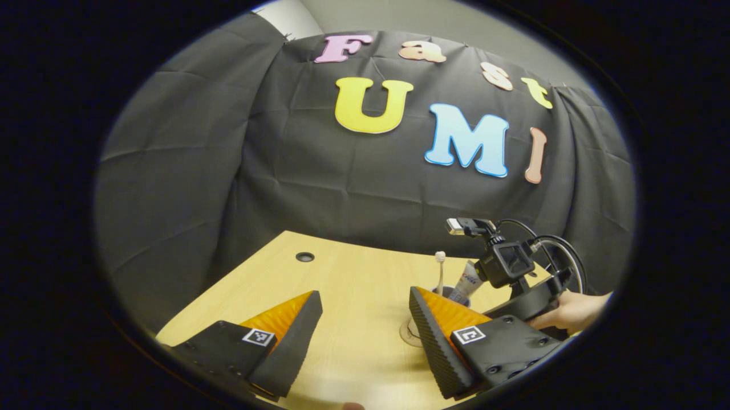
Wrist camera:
Prompt: What is the distance between pixel x=385, y=247 and pixel x=501, y=154, measured point to point, in cm? Return JSON.
Response: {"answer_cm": 68}

Prompt: Which is closer to where the photo was taken from, pixel x=299, y=273 or pixel x=451, y=127? Return JSON.
Response: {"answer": "pixel x=299, y=273"}

Prompt: What distance is pixel x=400, y=117 from the camera at, in cm? Return JSON.
Response: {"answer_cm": 64}

Prompt: What depth does the camera see pixel x=501, y=154 at, in cm? Return JSON.
Response: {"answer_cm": 58}

Prompt: Estimate how far from the lens pixel x=281, y=91 is. Report lengths in cm. Return JSON.
Response: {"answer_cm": 62}

Prompt: In this picture, how far from the camera is pixel x=385, y=247, in cm? Return JSON.
Response: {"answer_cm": 74}

Prompt: How far apart, point to point, are pixel x=299, y=273 and pixel x=341, y=203, in cm? Return JSON.
Response: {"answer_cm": 38}

